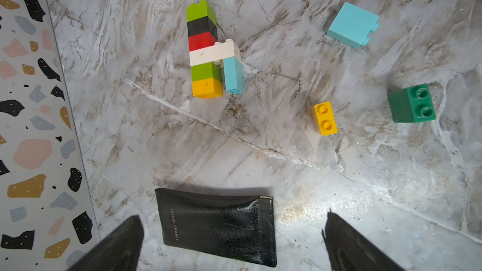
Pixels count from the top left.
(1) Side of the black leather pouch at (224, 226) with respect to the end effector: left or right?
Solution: Left.
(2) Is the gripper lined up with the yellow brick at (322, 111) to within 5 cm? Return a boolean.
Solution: False
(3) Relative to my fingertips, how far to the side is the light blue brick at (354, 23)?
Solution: 13.6 cm right.
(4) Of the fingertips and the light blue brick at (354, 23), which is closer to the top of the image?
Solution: The light blue brick at (354, 23).
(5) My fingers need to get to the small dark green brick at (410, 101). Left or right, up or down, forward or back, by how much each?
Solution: 16.7 cm right, then 2.5 cm up, then 10.0 cm forward.
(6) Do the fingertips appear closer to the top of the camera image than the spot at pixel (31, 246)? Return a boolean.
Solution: True.
